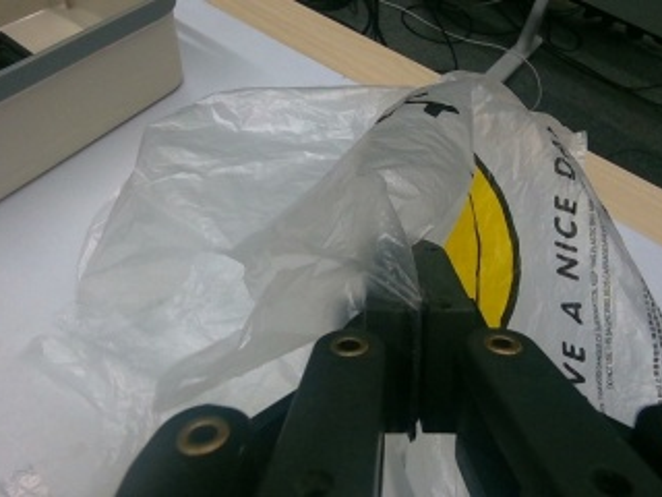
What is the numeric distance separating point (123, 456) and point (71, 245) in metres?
0.151

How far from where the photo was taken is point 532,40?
151.8 centimetres

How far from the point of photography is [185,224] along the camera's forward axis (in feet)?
1.051

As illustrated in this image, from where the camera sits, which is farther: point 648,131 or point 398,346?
point 648,131

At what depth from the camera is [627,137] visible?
4.610ft

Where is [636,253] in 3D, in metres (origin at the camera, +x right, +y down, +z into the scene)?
(0.249, 0.004, 0.349)

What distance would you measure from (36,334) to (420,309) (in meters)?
0.289

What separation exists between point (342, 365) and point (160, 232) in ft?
0.931

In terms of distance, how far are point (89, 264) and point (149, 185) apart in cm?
6.7

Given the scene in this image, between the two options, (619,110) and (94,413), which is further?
(619,110)

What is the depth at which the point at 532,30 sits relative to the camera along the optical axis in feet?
4.873

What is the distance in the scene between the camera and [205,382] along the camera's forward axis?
0.270 metres

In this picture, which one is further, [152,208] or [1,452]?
[152,208]

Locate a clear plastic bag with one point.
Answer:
[265, 208]

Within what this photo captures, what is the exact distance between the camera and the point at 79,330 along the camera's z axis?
0.953ft

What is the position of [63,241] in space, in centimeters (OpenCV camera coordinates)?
(-18.6, -0.5, 32.4)

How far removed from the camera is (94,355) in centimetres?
28.3

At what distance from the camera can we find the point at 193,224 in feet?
1.050
